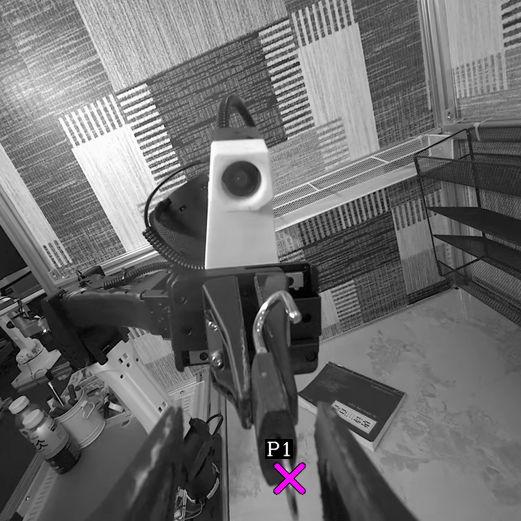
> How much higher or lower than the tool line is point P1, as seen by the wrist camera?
0.016 m down
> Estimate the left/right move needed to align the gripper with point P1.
0.014 m to the right
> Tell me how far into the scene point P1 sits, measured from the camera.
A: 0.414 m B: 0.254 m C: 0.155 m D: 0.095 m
D: 0.095 m
